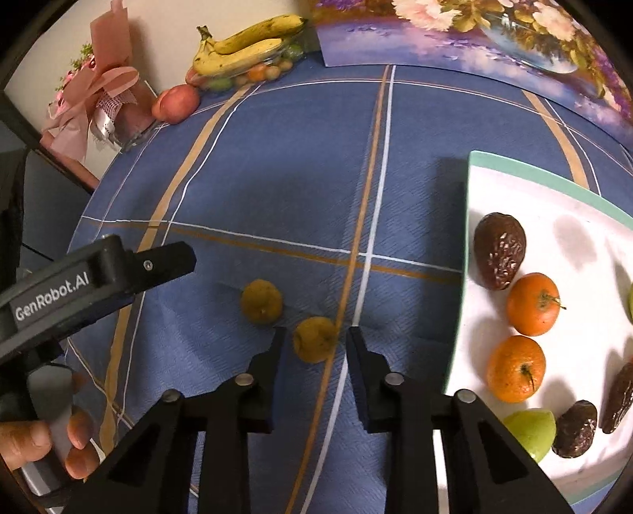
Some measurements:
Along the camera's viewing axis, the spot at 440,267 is 13 centimetres out.
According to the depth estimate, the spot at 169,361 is 16 centimetres from the camera.
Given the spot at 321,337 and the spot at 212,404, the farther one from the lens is the spot at 321,337.
